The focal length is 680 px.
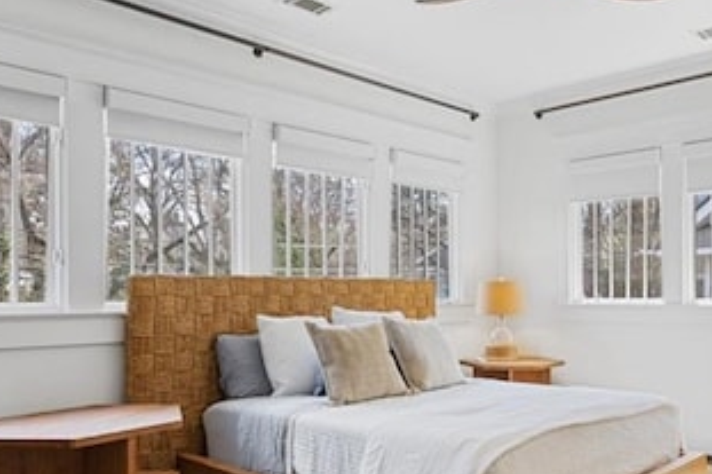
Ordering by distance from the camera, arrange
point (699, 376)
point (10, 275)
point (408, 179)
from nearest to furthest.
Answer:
point (10, 275) < point (699, 376) < point (408, 179)

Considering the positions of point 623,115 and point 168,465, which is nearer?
point 168,465

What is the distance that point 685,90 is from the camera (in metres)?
4.56

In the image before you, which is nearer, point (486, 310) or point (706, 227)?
point (706, 227)

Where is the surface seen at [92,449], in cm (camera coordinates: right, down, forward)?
(-110, 92, 312)

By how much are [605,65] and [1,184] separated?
12.3ft

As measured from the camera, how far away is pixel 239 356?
3.89 metres

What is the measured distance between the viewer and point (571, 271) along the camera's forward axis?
5.32 m

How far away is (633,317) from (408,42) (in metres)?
2.53

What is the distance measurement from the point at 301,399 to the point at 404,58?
250 cm

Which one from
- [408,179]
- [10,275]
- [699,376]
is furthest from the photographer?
[408,179]

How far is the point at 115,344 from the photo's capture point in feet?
12.3

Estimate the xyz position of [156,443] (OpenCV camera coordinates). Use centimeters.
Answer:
(-100, 108, 370)

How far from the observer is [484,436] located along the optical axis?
8.06 ft

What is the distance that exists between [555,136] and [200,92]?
2821mm

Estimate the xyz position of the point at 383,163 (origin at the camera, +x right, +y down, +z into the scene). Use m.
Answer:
(0.23, -0.53, 5.06)

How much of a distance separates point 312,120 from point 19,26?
168 centimetres

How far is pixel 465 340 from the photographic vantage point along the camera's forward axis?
18.2 ft

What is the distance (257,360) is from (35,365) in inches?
40.9

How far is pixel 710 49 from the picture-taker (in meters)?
4.27

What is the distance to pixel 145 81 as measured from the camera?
395 cm

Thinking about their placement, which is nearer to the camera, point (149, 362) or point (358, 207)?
point (149, 362)

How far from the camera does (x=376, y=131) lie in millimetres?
5043
